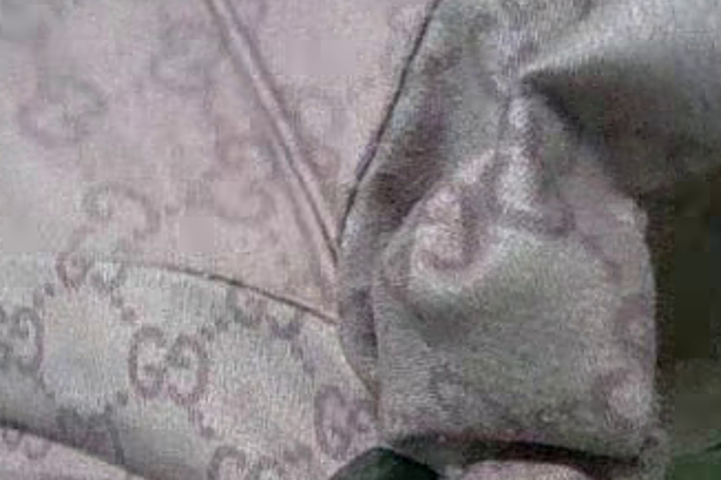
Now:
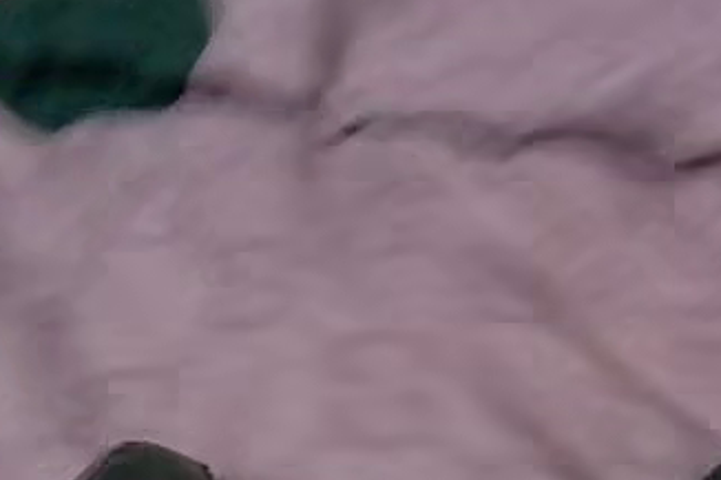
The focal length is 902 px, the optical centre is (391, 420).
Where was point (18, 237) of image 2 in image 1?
out of view
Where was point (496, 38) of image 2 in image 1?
out of view
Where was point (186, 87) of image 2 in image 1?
out of view
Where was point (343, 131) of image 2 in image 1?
out of view
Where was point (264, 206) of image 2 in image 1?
out of view
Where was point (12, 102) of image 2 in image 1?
out of view
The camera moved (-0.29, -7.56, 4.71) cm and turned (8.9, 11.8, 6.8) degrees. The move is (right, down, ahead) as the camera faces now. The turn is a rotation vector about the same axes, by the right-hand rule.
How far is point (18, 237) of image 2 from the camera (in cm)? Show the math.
Match in image 1: out of view, so can't triangulate
Depth: about 13.1 cm
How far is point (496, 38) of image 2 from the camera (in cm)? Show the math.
Match in image 1: out of view, so can't triangulate
Depth: about 14.4 cm
